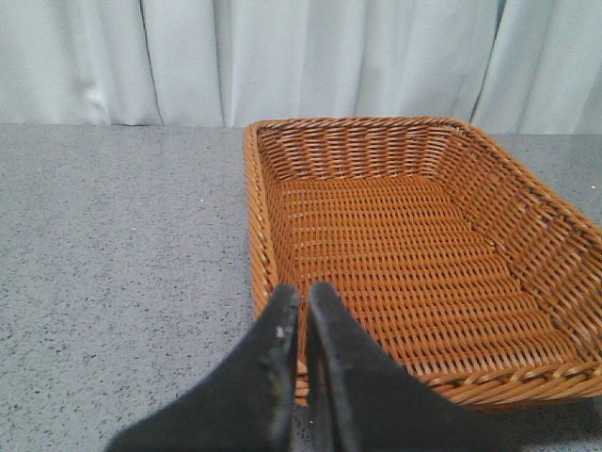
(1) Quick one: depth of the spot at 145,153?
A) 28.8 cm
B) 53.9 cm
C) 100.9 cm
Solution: B
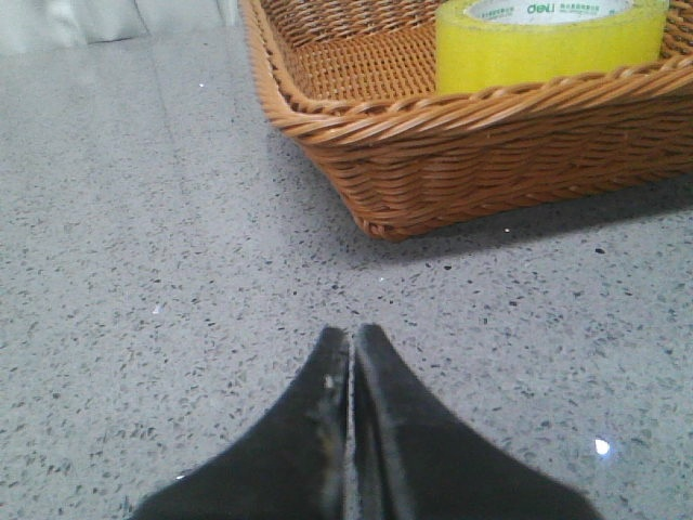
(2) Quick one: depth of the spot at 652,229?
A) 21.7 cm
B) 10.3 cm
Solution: A
